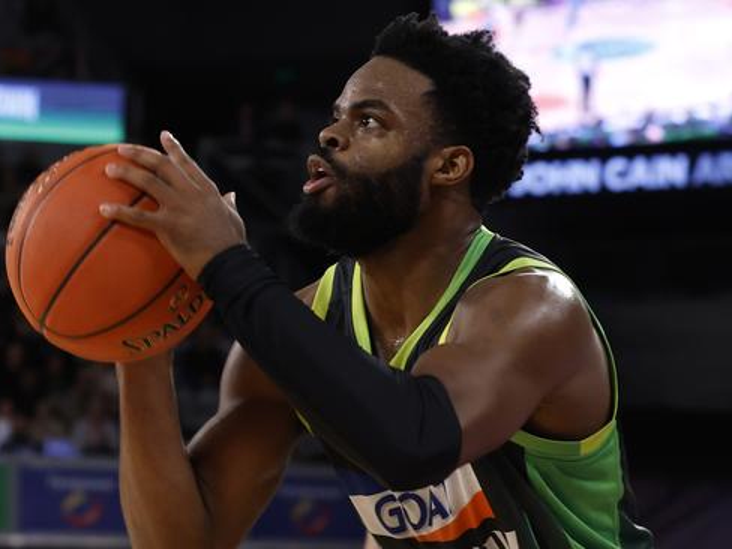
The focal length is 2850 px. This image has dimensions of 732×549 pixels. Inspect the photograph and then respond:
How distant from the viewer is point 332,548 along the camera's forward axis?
56.0ft

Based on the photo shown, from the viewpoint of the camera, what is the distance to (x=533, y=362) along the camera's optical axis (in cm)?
467

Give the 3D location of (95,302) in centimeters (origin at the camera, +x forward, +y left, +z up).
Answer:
(473, 45, -5)

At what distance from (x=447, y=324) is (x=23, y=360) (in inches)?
624

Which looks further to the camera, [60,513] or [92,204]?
[60,513]

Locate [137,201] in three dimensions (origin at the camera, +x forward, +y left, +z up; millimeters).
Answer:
(4623, 371, 118)

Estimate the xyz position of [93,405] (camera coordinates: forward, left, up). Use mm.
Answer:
(19396, 1854, -894)

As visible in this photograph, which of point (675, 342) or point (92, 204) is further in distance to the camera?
point (675, 342)

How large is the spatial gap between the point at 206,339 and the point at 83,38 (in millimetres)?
9207

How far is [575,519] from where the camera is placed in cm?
520

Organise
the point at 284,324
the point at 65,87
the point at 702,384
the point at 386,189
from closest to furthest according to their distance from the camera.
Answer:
the point at 284,324
the point at 386,189
the point at 702,384
the point at 65,87

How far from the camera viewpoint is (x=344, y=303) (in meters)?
5.80

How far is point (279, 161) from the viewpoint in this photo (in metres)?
23.5

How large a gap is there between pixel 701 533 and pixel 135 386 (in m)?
15.2

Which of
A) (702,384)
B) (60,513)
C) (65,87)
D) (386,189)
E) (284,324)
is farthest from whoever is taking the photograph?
(65,87)

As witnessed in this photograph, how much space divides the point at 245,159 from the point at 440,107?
18.1 meters

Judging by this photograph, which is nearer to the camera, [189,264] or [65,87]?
[189,264]

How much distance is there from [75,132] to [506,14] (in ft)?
27.4

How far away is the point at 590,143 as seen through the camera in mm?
20590

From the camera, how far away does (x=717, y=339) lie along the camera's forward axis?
70.9ft

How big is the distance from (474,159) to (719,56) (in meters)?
14.8

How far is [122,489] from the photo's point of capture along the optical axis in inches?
223

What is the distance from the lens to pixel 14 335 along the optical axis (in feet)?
70.6
